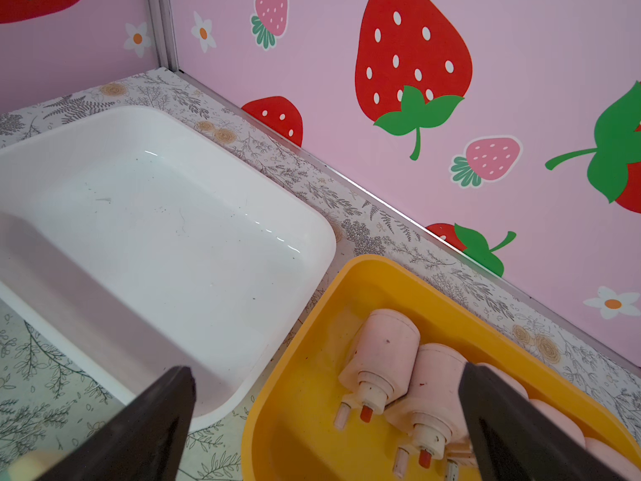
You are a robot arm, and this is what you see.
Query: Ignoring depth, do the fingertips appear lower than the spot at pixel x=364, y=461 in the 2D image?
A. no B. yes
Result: A
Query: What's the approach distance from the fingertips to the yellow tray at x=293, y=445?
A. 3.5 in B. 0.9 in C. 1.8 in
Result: A
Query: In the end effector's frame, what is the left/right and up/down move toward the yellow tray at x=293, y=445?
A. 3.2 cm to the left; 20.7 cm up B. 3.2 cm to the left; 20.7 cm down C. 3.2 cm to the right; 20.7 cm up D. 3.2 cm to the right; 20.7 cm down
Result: B
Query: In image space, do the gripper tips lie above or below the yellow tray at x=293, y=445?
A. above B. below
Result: A
